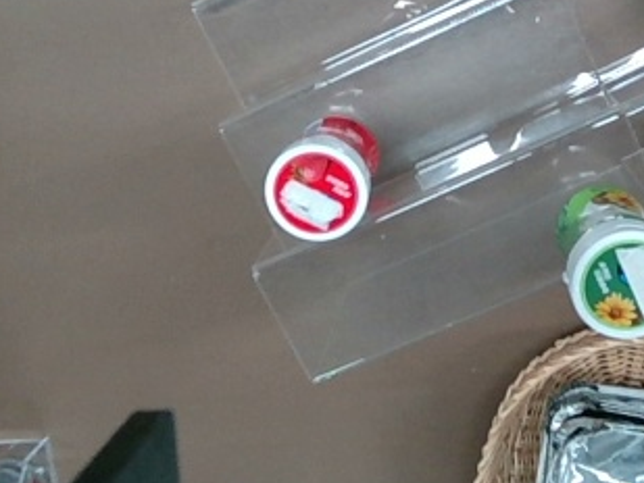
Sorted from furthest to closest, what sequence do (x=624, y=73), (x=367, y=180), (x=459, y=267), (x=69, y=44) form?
1. (x=69, y=44)
2. (x=624, y=73)
3. (x=459, y=267)
4. (x=367, y=180)

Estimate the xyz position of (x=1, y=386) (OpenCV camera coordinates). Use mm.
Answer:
(-237, 106, 706)

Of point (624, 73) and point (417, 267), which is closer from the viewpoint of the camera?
point (417, 267)

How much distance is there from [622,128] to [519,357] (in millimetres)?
225

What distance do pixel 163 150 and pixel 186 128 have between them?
24 mm

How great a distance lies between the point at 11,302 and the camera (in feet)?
2.222

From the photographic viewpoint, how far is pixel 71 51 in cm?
59.8

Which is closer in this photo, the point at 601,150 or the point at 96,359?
the point at 601,150

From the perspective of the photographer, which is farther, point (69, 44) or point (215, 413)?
point (215, 413)

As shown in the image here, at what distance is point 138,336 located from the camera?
66.7cm

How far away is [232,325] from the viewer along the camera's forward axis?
0.649 metres

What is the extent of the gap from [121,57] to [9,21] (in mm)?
78

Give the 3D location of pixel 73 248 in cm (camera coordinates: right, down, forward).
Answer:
(-17.6, 0.3, 65.0)

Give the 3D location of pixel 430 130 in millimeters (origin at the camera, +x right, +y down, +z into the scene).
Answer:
(74, -76, 566)

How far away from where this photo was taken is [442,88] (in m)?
0.554

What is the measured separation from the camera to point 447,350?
626 millimetres

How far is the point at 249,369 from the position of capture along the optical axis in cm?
65.9

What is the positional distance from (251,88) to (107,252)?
16.6 centimetres

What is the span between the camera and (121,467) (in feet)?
0.434

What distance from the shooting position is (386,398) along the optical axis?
0.649 metres

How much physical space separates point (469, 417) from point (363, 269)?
0.208 metres

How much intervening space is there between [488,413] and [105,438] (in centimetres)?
30.7

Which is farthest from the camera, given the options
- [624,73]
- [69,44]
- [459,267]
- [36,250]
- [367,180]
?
[36,250]
